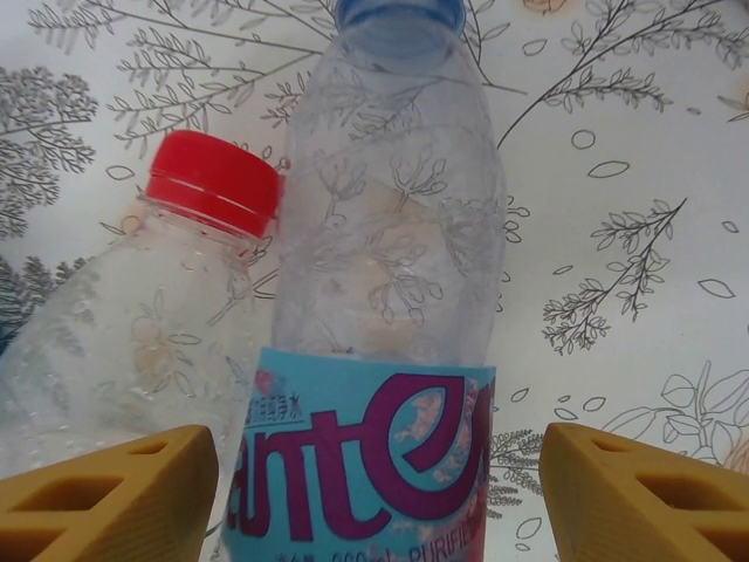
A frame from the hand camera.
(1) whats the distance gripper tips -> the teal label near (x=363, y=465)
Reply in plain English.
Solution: The teal label near (x=363, y=465) is located 28 millimeters from the end effector's fingertips.
